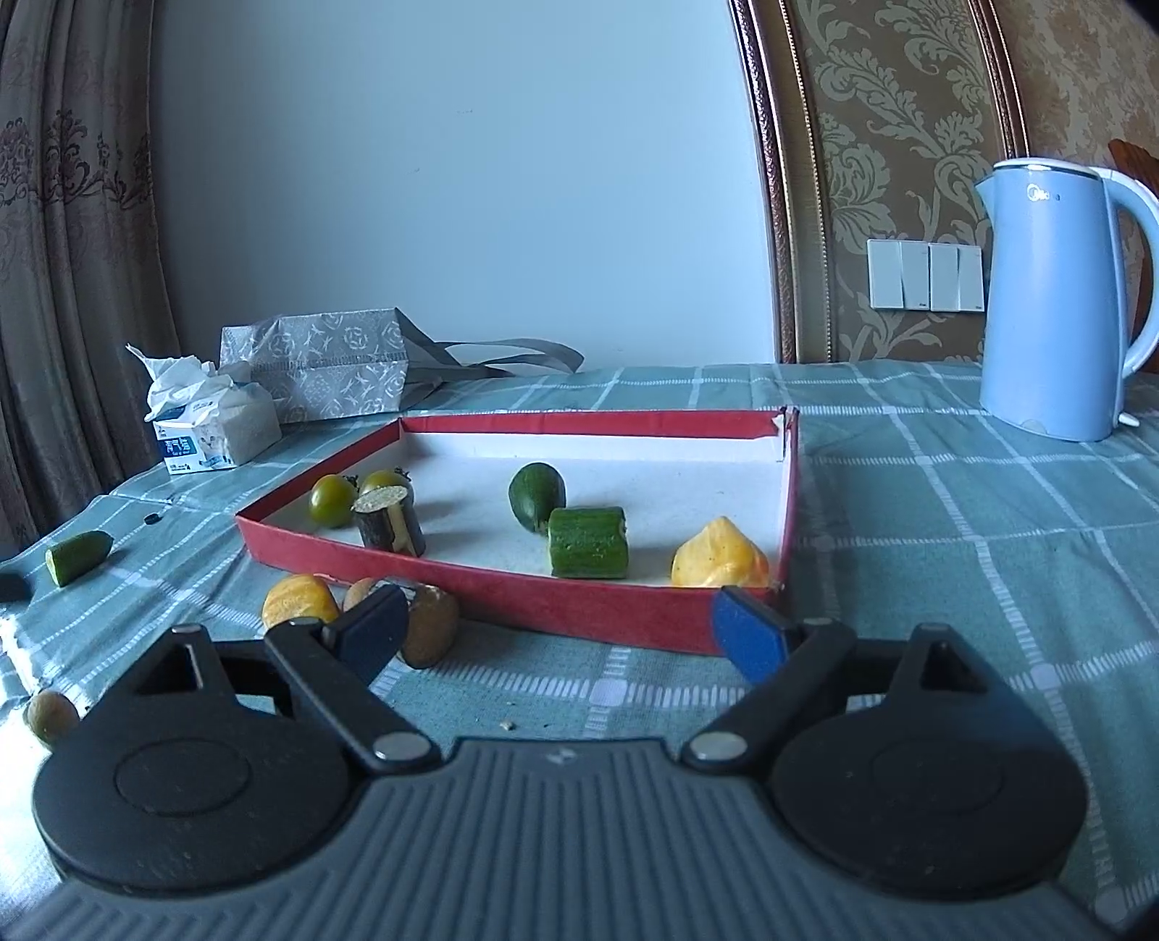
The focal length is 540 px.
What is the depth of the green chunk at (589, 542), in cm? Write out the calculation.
True size ≈ 3.5 cm
Opposite edges: (548, 544), (627, 542)
Size in the image = √((627 − 548)² + (544 − 542)²) = 79 px
Distance from the camera = focal length × true size ÷ size in the image = 540 × 3.5 ÷ 79 = 23.9 cm
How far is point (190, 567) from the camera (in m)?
0.31
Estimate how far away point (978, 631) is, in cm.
16.6
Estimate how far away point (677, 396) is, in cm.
50.9
